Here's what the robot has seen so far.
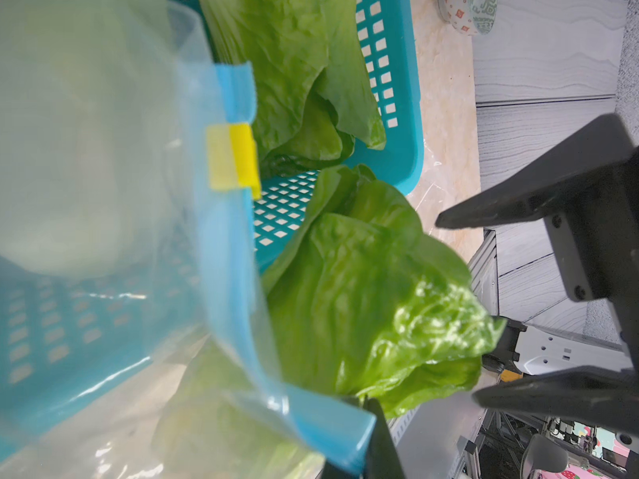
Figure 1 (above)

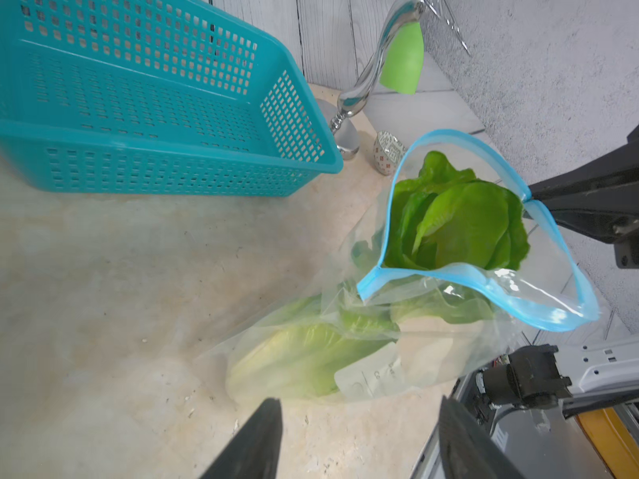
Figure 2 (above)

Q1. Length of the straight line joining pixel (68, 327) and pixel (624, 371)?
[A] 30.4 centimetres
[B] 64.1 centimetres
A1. B

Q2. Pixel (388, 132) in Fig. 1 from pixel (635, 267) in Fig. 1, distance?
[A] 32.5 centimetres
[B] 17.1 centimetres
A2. B

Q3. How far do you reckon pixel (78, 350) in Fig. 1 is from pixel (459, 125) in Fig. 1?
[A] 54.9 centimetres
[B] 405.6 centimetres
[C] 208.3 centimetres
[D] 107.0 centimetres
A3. A

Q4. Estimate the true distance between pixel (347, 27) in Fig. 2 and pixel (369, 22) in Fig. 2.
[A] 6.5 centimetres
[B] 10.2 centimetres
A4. A

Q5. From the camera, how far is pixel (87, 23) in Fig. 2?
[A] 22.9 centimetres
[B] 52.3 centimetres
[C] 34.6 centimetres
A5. C

